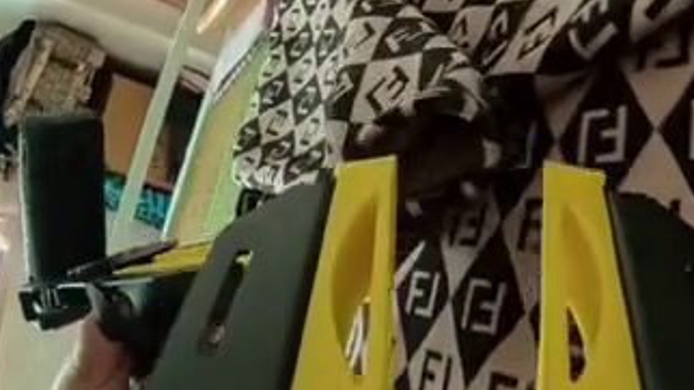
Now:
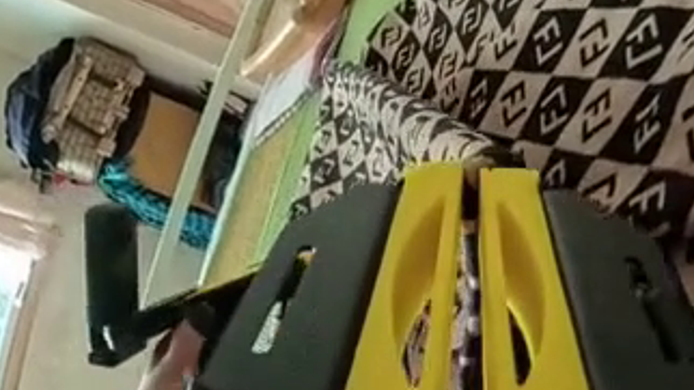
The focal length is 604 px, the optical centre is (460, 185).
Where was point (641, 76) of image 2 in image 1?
out of view
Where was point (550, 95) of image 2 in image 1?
out of view
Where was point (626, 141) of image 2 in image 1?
out of view
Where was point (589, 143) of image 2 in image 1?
out of view
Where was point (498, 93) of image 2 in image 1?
out of view
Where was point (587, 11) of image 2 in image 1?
out of view
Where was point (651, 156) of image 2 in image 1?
out of view
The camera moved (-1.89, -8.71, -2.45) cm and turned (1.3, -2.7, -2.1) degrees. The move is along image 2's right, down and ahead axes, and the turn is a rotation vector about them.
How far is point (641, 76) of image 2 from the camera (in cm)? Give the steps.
In image 1: out of view, so can't triangulate
Estimated depth ~ 37.6 cm
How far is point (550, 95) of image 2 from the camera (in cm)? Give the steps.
In image 1: out of view, so can't triangulate
Estimated depth ~ 45.5 cm
